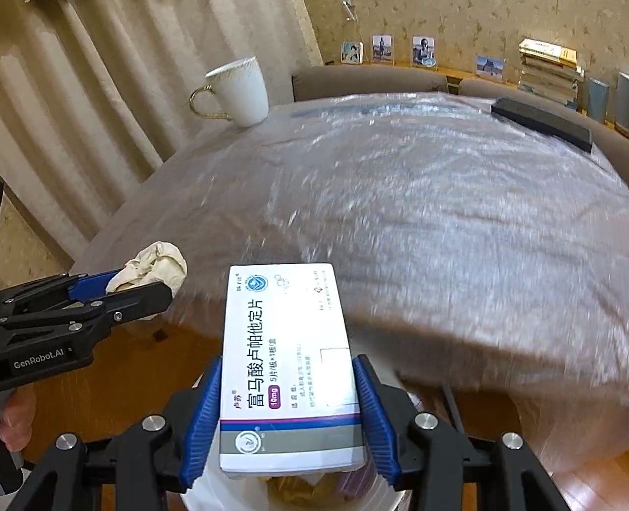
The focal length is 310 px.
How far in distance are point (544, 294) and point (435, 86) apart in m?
1.22

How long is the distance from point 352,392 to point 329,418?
0.01 metres

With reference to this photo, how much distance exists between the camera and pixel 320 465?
0.08 metres

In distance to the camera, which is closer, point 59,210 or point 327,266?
point 327,266

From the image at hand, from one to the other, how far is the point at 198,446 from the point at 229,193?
0.31m

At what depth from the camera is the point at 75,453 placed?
4.6cm

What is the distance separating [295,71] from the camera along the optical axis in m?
1.63

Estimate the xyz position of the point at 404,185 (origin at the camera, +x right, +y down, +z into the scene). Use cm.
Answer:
(8.4, -6.7, 27.5)

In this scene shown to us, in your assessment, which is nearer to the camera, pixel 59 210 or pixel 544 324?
pixel 544 324

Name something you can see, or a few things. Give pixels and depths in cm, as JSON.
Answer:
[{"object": "white medicine box", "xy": [288, 364], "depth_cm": 10.0}]

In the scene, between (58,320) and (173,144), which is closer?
(58,320)

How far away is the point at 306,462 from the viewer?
8.0 centimetres

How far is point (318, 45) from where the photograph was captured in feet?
5.48

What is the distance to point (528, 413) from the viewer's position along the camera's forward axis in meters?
0.40

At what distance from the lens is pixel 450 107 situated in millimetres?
397

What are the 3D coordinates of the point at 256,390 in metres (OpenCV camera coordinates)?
(-0.019, 0.044, 0.093)

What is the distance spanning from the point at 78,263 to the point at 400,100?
1.832 ft

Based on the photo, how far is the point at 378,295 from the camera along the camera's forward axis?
196 millimetres
